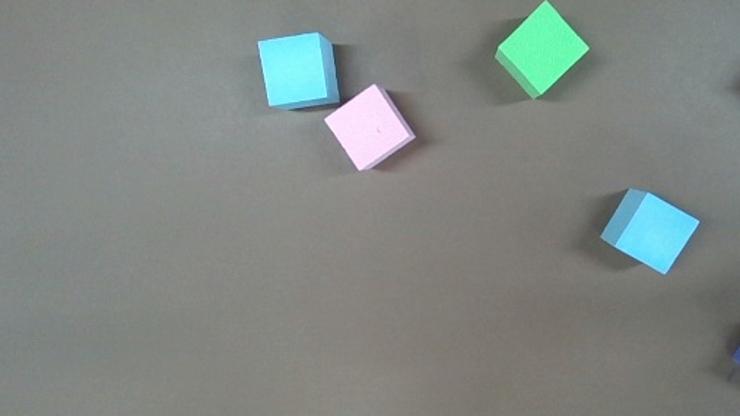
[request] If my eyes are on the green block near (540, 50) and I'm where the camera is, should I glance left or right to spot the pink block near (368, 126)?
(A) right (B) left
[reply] (B) left
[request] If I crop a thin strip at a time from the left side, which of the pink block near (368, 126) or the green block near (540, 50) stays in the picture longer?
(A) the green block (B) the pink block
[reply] (A) the green block
